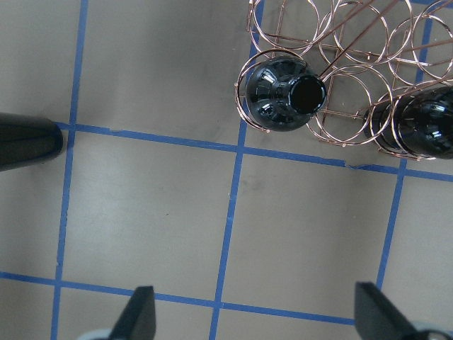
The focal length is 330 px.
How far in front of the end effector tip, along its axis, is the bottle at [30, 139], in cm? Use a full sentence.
Counting only the direction the gripper points, the bottle at [30, 139] is ahead of the jaw tips by 24.8 centimetres.
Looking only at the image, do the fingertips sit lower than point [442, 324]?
No.
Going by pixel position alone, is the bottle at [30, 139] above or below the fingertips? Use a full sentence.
The bottle at [30, 139] appears above the fingertips in the image.
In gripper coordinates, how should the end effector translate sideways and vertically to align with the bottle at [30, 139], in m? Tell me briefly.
Move 0.253 metres left and 0.067 metres up.
